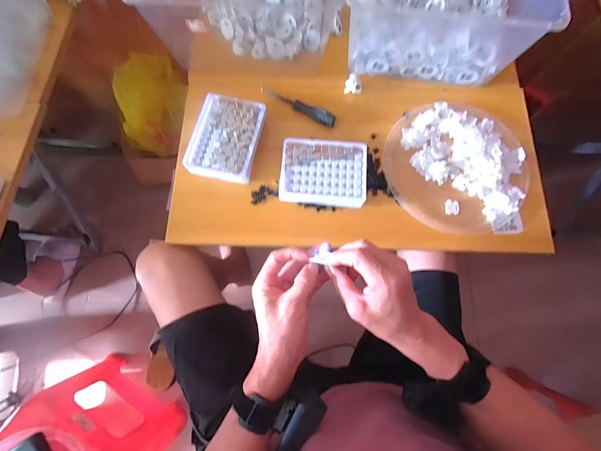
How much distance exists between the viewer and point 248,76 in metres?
0.503

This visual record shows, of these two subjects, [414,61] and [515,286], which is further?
[515,286]

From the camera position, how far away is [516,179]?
0.464 metres

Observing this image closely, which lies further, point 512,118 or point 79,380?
point 79,380

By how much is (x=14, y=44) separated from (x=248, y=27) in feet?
1.263

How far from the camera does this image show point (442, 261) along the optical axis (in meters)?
0.485

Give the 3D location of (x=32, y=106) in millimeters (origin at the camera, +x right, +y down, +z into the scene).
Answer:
(-442, -196, 484)

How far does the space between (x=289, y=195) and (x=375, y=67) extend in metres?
0.268

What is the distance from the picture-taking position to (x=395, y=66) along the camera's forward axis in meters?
0.483

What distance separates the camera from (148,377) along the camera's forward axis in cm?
80.2

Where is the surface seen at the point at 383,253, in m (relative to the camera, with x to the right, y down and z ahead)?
(0.091, 0.030, 0.322)

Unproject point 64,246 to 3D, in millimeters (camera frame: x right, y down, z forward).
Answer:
(-708, 62, 881)

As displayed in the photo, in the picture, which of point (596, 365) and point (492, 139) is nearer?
point (492, 139)

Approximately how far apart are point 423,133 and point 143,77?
27.66 inches

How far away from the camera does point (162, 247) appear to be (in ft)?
1.441

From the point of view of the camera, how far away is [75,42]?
2.355 ft

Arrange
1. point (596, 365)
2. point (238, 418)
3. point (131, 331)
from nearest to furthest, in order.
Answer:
1. point (238, 418)
2. point (131, 331)
3. point (596, 365)

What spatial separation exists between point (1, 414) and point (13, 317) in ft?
1.077

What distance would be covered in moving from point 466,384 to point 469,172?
1.008 feet

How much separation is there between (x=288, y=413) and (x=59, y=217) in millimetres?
929

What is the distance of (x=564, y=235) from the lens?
1.343 metres

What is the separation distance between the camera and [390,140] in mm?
483

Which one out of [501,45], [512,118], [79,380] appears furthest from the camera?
[79,380]
